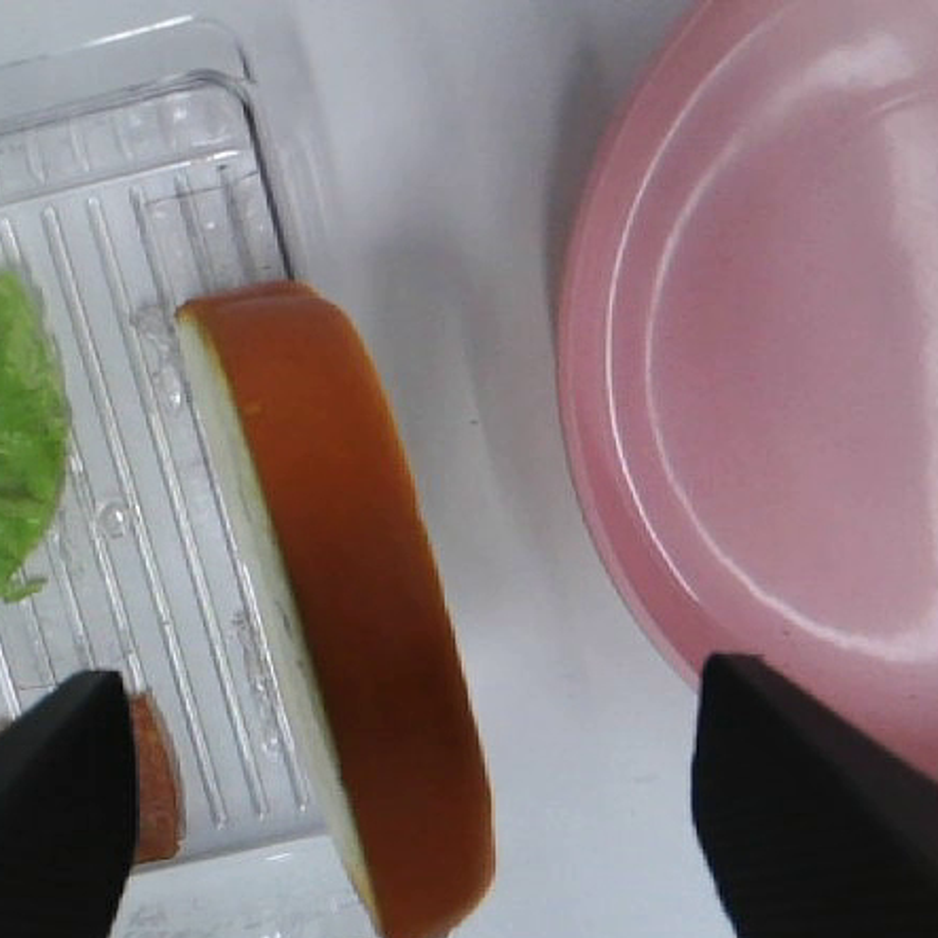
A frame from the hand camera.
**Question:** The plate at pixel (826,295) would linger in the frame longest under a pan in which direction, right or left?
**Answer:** right

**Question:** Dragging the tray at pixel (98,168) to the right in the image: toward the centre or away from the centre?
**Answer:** toward the centre

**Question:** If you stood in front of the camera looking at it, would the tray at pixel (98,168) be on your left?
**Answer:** no

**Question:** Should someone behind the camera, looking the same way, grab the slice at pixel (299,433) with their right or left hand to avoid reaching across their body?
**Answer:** left

